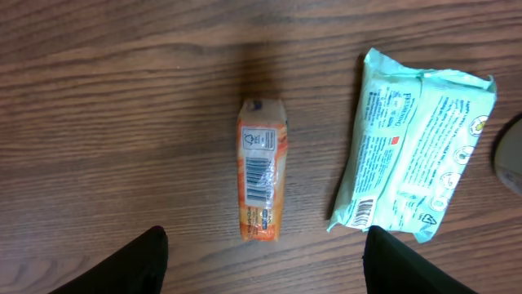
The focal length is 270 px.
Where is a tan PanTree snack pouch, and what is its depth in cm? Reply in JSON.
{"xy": [262, 122], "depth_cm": 13.0}
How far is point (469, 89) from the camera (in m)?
0.148
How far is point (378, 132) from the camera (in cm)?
16.0
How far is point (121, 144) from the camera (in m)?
0.192
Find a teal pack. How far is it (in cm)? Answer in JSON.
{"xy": [425, 109], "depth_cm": 15.2}
